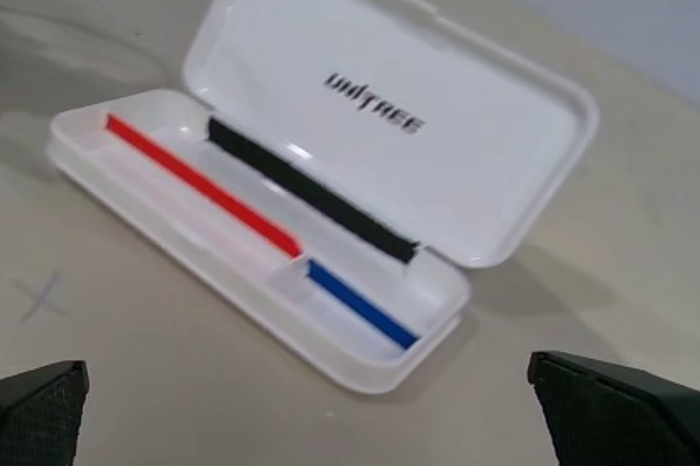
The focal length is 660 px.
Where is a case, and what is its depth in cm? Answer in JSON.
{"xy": [427, 133], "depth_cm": 28.4}
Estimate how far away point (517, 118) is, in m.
0.263
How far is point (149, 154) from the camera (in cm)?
30.8
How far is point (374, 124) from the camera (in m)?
0.295
